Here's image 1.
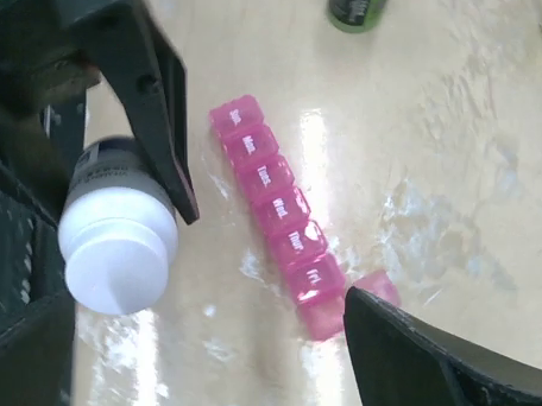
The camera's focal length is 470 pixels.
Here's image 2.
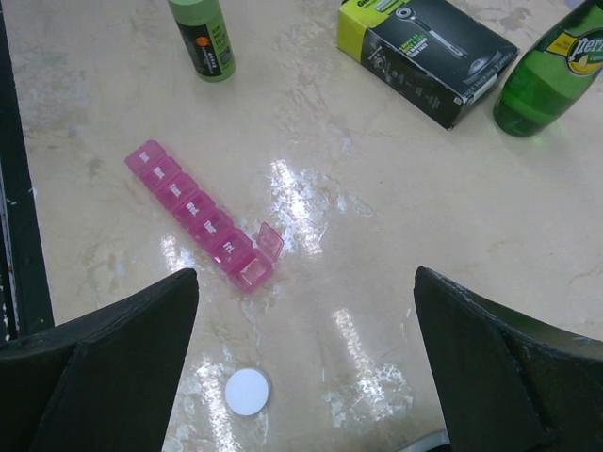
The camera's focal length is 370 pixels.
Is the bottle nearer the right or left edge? right
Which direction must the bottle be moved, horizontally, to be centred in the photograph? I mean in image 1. right
